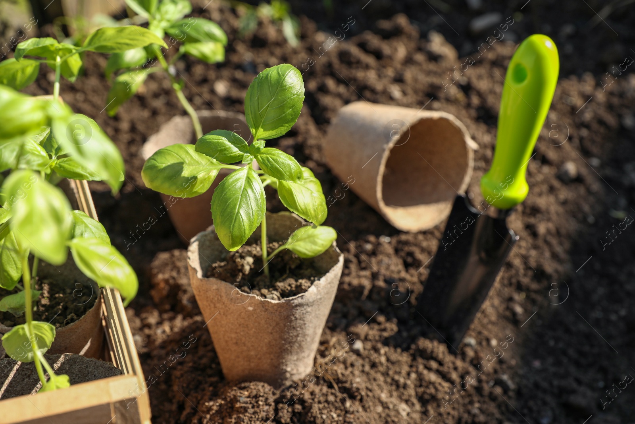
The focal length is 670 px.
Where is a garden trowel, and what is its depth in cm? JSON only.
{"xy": [501, 194], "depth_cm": 39.6}
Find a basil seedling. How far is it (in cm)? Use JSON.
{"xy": [247, 182], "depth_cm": 31.7}
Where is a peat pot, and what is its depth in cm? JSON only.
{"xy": [262, 319], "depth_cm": 35.0}
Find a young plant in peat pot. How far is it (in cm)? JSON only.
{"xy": [251, 275], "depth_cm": 37.3}
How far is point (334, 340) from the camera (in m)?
0.428
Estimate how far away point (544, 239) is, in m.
0.512
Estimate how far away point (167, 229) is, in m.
0.514
